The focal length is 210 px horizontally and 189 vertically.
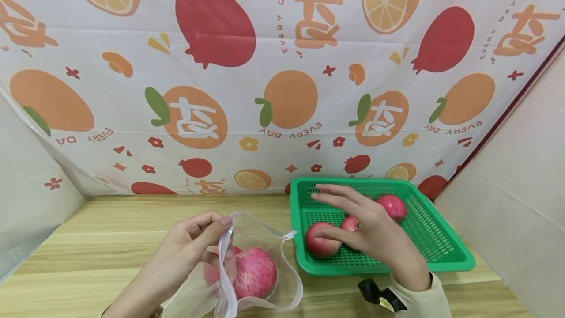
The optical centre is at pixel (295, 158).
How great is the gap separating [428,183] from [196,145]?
2.278 ft

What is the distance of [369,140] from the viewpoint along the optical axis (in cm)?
52.7

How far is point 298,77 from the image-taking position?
385mm

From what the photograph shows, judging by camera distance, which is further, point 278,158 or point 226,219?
point 278,158

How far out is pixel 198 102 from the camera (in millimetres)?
400

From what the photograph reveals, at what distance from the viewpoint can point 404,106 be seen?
48.2 cm

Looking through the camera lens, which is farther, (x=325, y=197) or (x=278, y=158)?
(x=278, y=158)

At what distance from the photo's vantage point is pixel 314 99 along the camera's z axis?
16.57 inches

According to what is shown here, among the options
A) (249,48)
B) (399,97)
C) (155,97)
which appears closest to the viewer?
(249,48)

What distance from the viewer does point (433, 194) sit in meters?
0.686

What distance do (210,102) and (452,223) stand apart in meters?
0.744

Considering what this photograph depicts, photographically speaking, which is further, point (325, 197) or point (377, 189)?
point (377, 189)

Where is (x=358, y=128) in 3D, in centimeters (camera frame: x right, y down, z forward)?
(15.0, -7.9, 49.4)

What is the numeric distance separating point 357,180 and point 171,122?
0.491 meters

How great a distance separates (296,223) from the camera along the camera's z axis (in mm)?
430

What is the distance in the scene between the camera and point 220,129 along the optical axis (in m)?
0.441

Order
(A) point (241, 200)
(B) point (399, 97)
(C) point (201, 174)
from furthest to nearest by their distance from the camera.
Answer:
(A) point (241, 200) → (C) point (201, 174) → (B) point (399, 97)

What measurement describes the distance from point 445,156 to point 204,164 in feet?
2.185

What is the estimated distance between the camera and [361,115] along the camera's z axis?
0.468 m

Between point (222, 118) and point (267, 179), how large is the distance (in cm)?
22.8

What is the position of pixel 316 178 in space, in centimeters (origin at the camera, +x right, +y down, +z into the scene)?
(5.9, 6.4, 59.0)

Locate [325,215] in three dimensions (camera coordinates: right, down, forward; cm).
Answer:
(8.3, 17.6, 58.0)

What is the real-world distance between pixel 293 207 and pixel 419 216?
33.2 centimetres
